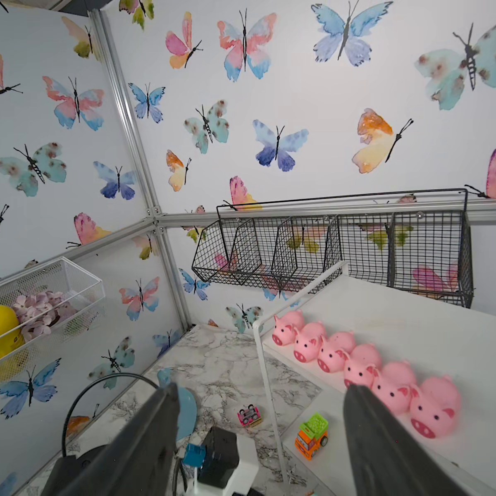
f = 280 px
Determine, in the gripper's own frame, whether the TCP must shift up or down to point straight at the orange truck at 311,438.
Down
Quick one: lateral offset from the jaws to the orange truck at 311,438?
7.7 cm right
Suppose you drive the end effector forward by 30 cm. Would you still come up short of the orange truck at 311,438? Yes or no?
No
